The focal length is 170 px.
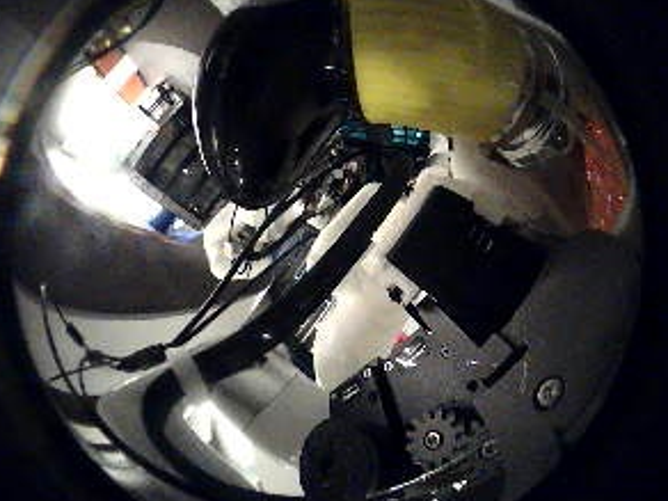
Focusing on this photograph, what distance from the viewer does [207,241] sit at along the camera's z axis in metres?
0.457

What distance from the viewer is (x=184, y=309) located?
1.489m

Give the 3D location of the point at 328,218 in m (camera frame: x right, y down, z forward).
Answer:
(-0.023, -0.129, 0.691)

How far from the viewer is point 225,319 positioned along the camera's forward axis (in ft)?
7.801

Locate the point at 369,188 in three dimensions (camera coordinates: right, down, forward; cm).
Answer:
(5.3, -9.1, 24.6)

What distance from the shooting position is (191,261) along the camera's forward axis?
2.320m

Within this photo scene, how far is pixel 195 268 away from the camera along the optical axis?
2.291 metres

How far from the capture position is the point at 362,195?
243 millimetres

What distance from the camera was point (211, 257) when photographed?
437 millimetres

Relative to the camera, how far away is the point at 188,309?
60.78 inches

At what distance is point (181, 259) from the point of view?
214.8 cm

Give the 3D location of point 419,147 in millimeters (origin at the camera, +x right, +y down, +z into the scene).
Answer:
(238, -281, 403)
